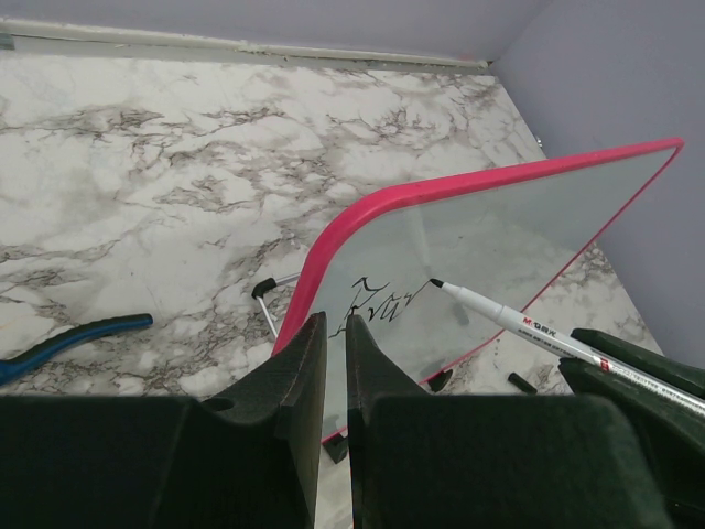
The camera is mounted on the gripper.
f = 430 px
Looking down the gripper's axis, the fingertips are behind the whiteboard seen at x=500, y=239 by 0.08 meters.
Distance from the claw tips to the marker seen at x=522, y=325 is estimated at 0.10 meters.
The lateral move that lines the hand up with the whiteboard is 0.08 meters to the right.
